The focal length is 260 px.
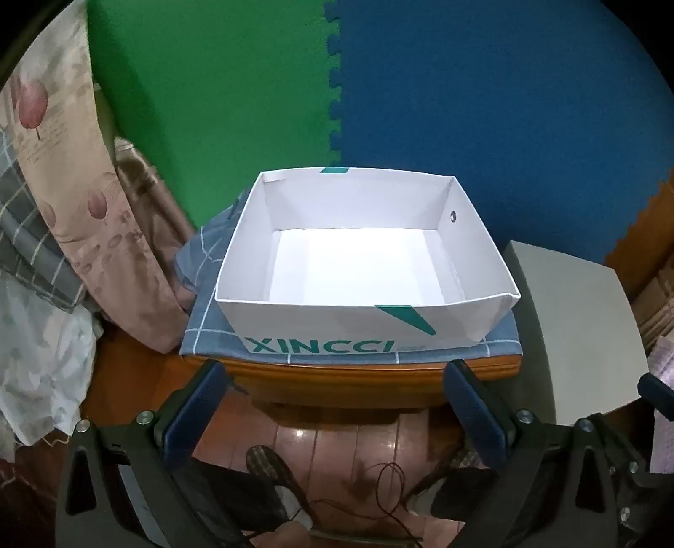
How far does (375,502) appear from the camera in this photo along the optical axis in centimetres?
57.8

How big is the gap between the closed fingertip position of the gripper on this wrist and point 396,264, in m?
0.373

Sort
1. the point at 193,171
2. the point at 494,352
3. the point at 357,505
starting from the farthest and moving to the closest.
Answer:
1. the point at 193,171
2. the point at 357,505
3. the point at 494,352

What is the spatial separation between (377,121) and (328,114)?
0.117 metres

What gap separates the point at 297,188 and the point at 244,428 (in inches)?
28.62

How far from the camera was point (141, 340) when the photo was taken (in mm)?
758

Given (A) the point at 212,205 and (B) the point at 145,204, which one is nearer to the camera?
(B) the point at 145,204

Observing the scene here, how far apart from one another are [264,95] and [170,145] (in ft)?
1.220

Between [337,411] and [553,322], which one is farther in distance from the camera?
[337,411]

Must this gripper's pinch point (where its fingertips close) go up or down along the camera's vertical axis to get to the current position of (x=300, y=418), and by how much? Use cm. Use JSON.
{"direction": "down", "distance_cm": 38.4}

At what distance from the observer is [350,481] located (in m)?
0.625

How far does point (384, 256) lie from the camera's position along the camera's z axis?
1.602 feet

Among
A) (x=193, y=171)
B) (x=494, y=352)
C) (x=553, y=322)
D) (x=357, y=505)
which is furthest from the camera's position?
(x=193, y=171)

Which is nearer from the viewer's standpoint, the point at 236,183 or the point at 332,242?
the point at 332,242

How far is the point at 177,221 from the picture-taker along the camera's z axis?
747 mm

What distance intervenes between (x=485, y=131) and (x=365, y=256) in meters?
0.429

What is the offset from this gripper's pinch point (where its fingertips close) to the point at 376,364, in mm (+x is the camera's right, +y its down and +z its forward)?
(53, 65, 191)

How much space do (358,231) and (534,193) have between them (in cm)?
53.6

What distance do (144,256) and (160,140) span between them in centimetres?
37.7

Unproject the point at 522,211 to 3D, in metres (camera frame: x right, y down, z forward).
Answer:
(0.556, -0.222, 0.601)

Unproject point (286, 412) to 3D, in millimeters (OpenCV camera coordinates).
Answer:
(-159, 403, 758)

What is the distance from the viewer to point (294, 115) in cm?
53.1

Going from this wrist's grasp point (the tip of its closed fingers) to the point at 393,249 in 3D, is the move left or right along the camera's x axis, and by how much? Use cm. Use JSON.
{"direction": "right", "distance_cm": 11.4}

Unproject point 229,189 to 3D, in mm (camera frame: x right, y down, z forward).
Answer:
(-335, -307, 734)

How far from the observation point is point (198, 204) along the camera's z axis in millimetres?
796

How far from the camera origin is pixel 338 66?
407 millimetres

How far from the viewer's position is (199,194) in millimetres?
759
